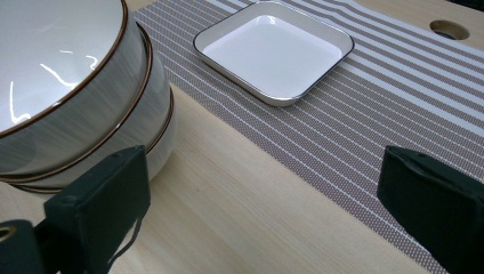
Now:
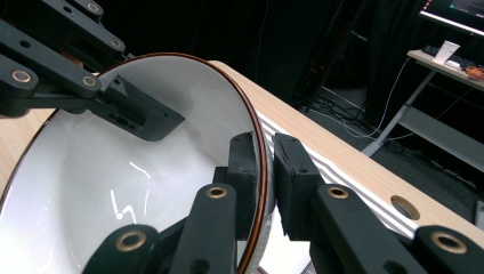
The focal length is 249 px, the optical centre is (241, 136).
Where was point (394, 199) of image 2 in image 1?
[435, 24]
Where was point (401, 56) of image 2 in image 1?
out of view
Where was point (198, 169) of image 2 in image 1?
out of view
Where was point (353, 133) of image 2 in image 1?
out of view
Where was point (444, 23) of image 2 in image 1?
out of view
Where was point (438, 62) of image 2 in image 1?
out of view
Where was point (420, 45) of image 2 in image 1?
out of view
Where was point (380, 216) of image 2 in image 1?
[411, 42]
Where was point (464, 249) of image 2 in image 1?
on the gripper
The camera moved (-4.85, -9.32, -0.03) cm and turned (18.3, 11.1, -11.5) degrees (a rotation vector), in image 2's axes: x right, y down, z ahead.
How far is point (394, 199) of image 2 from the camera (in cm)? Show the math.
Match in image 1: (435, 24)
Lens distortion: small
With the camera's turn undone = (435, 24) rotated by (-18.3, -11.1, 11.5) degrees = (366, 146)
Disparity in y = 146 - 199 = -53 px
Pixels from centre = 146 - 136 = 10 px
Depth = (focal length × move down - pixels from centre × move ahead) / disparity = (249 × (-9.32) - 10 × (-0.03)) / (-53) = (-2320.68 - (-0.3)) / (-53) = -2320.38 / (-53) = 43.8 cm
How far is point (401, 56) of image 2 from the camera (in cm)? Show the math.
Match in image 1: out of view, so can't triangulate
Estimated depth ≈ 172.2 cm
